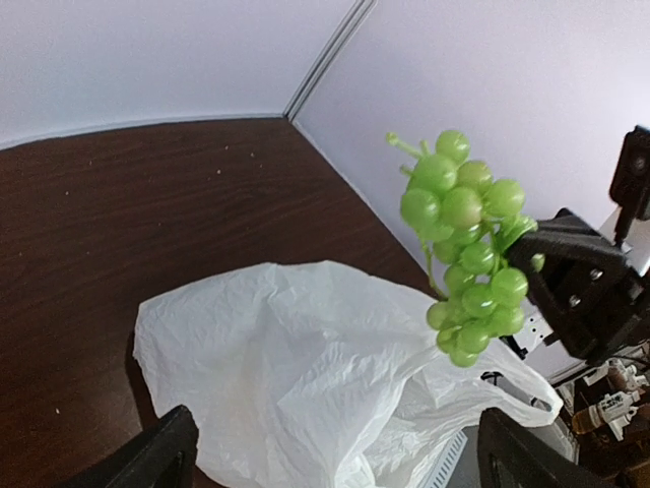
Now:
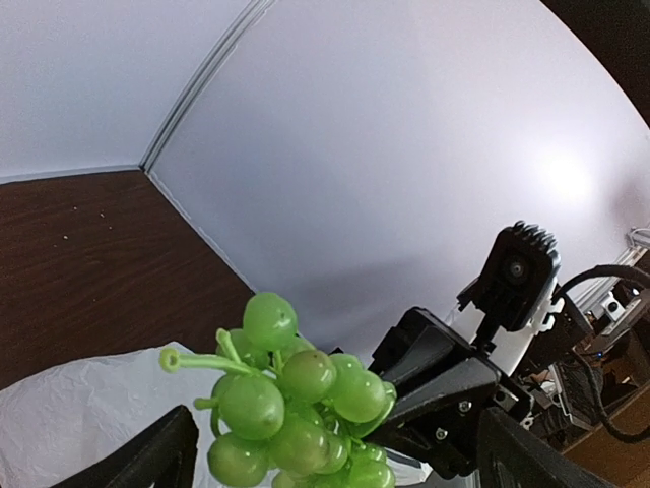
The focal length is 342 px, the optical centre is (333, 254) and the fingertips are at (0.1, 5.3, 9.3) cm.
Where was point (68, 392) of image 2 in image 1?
[248, 291]
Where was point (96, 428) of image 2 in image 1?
[276, 323]
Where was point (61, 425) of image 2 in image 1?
[235, 322]
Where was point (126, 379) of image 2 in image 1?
[309, 281]
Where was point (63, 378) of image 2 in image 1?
[243, 278]
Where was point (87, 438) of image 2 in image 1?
[262, 333]
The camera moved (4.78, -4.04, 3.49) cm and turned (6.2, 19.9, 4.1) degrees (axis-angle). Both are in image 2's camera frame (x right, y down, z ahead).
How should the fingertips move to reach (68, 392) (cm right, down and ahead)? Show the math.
Same point in image 1: (248, 291)
Lens distortion: too large to triangulate
Depth ≈ 18.9 cm
Right of the camera ≈ -19.9 cm
Down from the camera ≈ 10.4 cm
Offset = (right, down, depth) - fingertips = (-19.9, 10.4, 18.9) - (0.1, 5.3, 9.3) = (-20.0, 5.1, 9.6) cm
Between the fingers? no
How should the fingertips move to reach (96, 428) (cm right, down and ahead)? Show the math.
Same point in image 1: (276, 323)
Lens distortion: too large to triangulate
Depth ≈ 18.2 cm
Right of the camera ≈ -16.9 cm
Down from the camera ≈ 12.4 cm
Offset = (right, down, depth) - fingertips = (-16.9, 12.4, 18.2) - (0.1, 5.3, 9.3) = (-17.0, 7.1, 8.9) cm
Between the fingers? no
